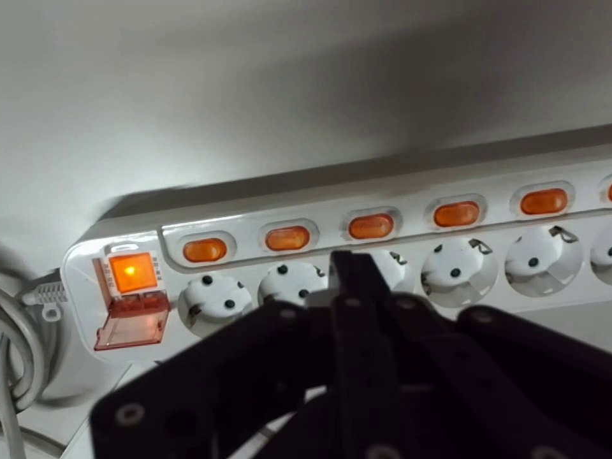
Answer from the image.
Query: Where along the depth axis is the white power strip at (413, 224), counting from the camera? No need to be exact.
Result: That's 9 inches.
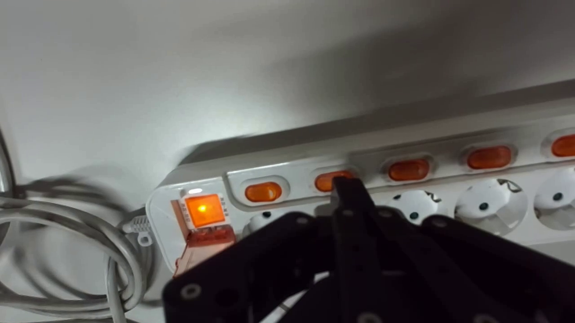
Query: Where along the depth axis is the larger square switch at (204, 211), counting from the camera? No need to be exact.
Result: That's 8 inches.
